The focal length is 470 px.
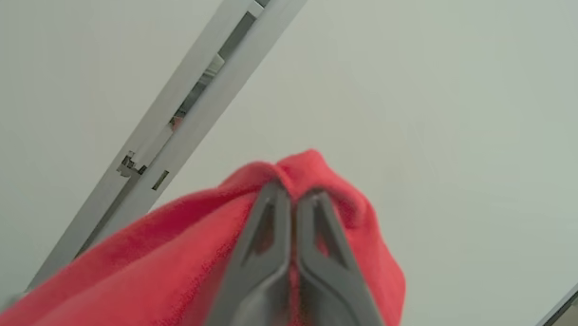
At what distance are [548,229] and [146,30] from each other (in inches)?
34.60

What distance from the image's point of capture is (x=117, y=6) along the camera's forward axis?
0.546 metres

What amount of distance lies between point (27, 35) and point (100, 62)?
8.4cm

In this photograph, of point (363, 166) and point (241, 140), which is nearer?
point (241, 140)

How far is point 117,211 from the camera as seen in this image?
26.44 inches

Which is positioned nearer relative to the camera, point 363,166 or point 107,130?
point 107,130

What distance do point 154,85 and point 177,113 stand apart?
56 millimetres

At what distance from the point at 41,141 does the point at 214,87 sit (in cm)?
23.4

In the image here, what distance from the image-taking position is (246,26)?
618 mm

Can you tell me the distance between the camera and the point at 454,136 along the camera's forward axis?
78.8 centimetres

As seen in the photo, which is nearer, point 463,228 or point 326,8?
point 326,8

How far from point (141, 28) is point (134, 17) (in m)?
0.015

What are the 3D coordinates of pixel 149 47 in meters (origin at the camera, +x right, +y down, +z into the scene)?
(-0.176, -0.146, 0.581)

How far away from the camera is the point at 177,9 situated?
22.47 inches

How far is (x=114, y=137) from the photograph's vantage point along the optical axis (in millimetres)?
620

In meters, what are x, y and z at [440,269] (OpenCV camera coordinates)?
(0.300, 0.211, 0.933)

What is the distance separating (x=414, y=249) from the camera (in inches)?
34.76

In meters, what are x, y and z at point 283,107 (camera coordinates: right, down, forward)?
(-0.008, -0.079, 0.672)

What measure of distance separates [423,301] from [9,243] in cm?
76.3

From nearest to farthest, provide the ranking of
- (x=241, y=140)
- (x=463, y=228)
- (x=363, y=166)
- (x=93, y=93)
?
(x=93, y=93) → (x=241, y=140) → (x=363, y=166) → (x=463, y=228)

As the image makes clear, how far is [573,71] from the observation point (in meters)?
0.804

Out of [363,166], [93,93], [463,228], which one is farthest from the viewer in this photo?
[463,228]

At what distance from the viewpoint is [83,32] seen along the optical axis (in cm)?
54.8
